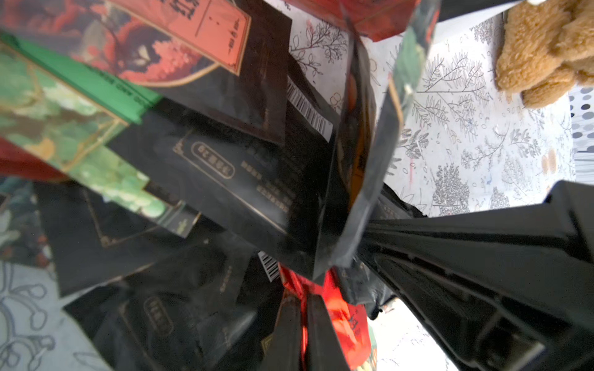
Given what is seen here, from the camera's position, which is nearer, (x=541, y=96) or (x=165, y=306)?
(x=165, y=306)

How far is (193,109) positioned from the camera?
0.221 feet

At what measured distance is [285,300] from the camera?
8.8 centimetres

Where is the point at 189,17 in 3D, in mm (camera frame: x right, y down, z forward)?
(-41, -58, 76)

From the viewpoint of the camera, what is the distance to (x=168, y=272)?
76 mm

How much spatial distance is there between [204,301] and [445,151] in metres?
0.213

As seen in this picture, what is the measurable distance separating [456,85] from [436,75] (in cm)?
3.4

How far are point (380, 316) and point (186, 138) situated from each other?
0.496 feet

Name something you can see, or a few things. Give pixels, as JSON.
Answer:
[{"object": "red tea bag", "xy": [341, 308]}]

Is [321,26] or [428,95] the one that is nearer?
[321,26]

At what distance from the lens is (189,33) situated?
74 mm

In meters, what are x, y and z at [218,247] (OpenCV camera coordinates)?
(-0.033, 0.023, 0.085)

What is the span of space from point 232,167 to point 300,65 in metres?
0.075

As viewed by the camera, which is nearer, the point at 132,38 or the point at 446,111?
the point at 132,38

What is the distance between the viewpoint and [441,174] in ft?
0.608

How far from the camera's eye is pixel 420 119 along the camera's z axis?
17.2 cm

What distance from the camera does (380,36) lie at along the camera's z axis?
0.138 m

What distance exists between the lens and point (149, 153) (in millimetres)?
60
